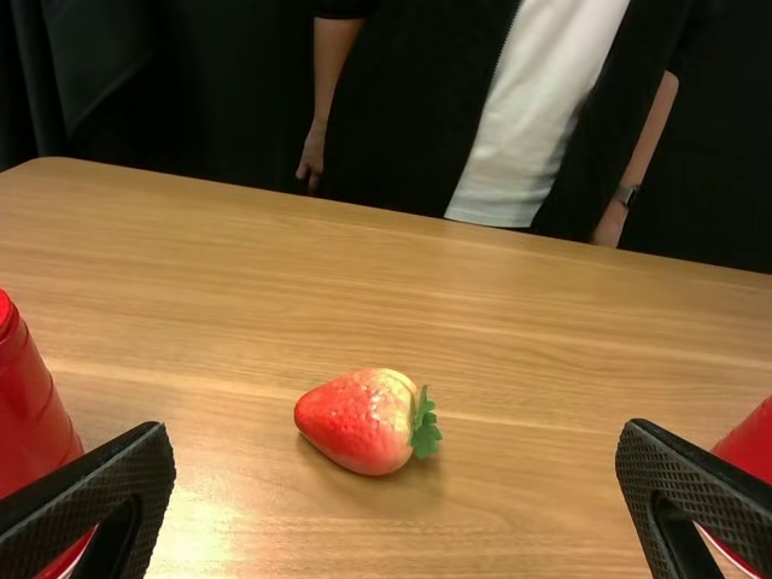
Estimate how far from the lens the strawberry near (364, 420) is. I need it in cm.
24.7 centimetres

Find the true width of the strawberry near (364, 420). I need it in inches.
2.8 inches

